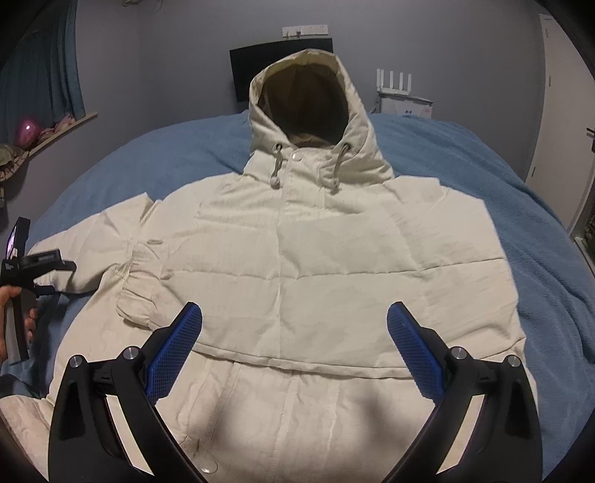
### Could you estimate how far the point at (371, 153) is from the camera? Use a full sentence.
Looking through the camera, the point at (371, 153) is about 32.1 cm away.

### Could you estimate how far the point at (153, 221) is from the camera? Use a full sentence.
Looking through the camera, the point at (153, 221) is about 34.0 cm away.

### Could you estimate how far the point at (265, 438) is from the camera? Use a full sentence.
Looking through the camera, the point at (265, 438) is about 12.7 cm away.

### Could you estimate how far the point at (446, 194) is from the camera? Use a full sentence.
Looking through the camera, the point at (446, 194) is about 30.5 cm away.

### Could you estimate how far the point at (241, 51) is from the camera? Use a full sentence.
Looking through the camera, the point at (241, 51) is about 119.7 cm away.

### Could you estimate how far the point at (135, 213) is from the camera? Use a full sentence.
Looking through the camera, the point at (135, 213) is about 34.9 cm away.

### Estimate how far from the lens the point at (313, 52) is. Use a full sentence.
The depth of the point at (313, 52) is 33.2 cm.

